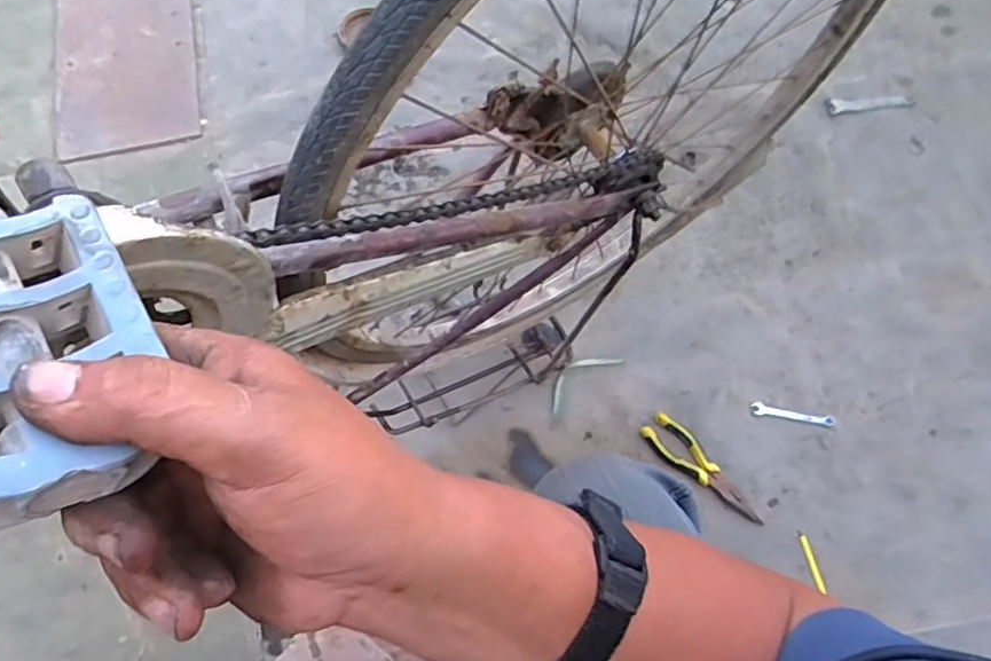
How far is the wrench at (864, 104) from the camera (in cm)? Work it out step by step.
Opposite edges: (824, 107), (914, 104)
Physical size across the view: about 15.3 cm
Size in the image = sqrt((914 - 824)^2 + (107 - 104)^2) = 90 px
Focal length: about 660 px
Depth = focal length * physical size / size in the image = 660 * 15.3 / 90 = 112.2 cm
